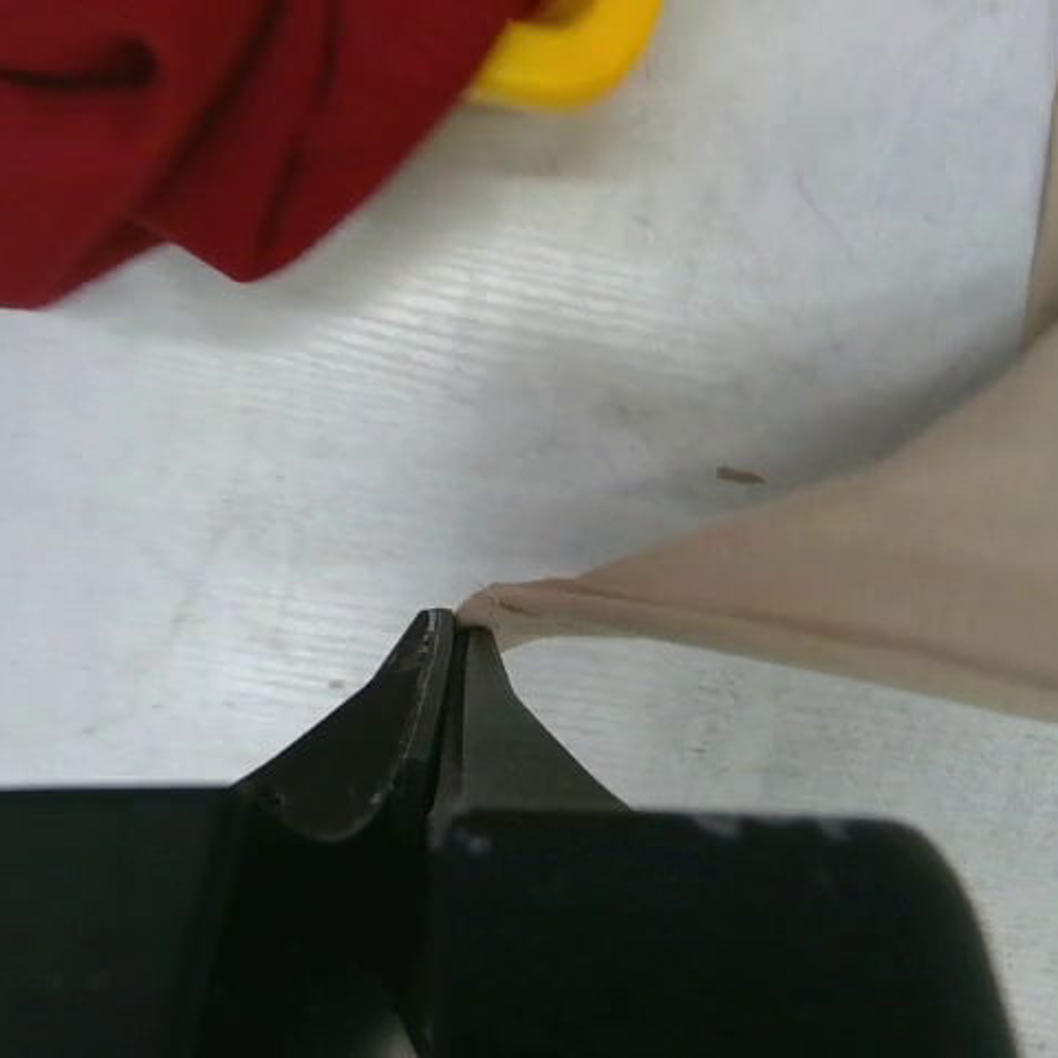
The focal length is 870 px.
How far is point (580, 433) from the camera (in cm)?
22.7
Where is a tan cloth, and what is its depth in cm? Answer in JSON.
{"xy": [1003, 567], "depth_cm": 22.1}
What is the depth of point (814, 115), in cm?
21.0
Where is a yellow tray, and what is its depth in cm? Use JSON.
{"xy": [563, 60], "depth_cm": 15.4}
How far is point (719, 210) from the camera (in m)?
0.216
